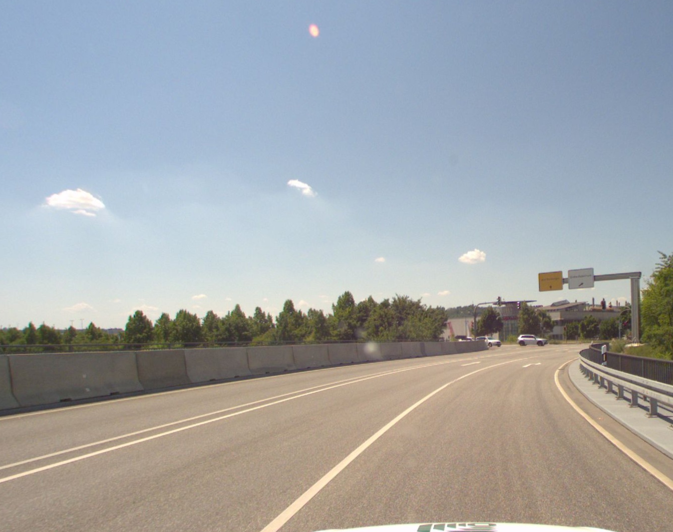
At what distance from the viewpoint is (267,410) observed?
11.0 m

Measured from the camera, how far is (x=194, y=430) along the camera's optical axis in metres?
8.92

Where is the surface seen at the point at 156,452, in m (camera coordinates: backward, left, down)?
(-7.22, 2.44, 2.59)

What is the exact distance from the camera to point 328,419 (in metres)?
9.51

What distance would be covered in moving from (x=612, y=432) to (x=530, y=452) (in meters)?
2.18

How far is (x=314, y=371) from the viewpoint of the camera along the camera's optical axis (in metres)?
23.3

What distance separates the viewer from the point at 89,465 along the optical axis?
6632mm

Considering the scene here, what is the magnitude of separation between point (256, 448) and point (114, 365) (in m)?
8.65

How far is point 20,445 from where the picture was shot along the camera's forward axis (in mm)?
8215

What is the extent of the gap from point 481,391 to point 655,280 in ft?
101

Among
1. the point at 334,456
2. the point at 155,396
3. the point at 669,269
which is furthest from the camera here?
the point at 669,269

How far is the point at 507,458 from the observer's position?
18.8ft

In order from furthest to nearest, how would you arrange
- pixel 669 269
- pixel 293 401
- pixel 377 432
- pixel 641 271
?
1. pixel 641 271
2. pixel 669 269
3. pixel 293 401
4. pixel 377 432

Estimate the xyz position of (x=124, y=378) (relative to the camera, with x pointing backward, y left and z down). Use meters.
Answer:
(-14.63, 5.56, 3.13)

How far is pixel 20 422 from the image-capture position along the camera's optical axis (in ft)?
34.2

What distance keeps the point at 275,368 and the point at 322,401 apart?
973cm

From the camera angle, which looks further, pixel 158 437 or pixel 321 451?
pixel 158 437

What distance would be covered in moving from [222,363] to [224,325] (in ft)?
211

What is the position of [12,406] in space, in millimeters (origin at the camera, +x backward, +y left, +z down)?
(-11601, 6504, 2979)

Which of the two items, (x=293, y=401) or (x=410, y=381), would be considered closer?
(x=293, y=401)

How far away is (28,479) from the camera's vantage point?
603cm

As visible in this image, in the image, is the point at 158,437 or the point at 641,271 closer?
the point at 158,437

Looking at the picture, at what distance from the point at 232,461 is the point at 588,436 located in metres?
5.32
